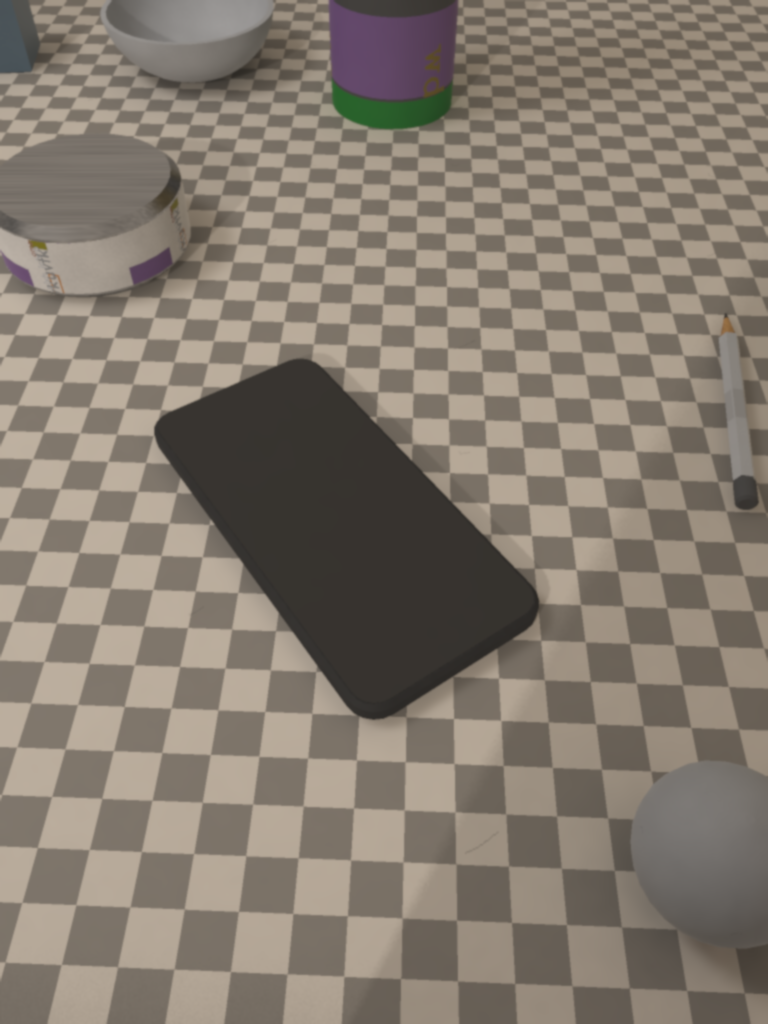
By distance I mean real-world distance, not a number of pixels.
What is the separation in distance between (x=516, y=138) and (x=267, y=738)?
36.5 centimetres

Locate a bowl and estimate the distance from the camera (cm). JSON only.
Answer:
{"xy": [188, 28], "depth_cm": 54.5}

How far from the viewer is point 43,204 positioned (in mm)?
370

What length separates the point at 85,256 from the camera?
36.7cm

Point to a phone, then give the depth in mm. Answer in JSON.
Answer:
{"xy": [346, 536], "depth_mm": 293}

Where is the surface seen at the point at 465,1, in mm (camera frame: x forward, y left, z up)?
(596, -55, 346)

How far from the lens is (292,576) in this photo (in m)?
0.28

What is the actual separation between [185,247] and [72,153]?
0.06 meters

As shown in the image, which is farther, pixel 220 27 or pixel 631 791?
pixel 220 27

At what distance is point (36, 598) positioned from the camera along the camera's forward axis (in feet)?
0.94

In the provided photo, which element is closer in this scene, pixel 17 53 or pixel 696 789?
pixel 696 789

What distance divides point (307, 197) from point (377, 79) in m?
0.08

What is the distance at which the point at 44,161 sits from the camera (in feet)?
1.29

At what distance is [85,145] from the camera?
401 millimetres

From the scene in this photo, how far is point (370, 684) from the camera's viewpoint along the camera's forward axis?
259 mm

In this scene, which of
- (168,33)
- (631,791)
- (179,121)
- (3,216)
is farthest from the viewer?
(168,33)

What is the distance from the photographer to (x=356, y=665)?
0.861 ft

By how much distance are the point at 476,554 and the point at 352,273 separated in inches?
6.73

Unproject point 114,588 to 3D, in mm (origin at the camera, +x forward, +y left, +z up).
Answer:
(289, 89, -25)
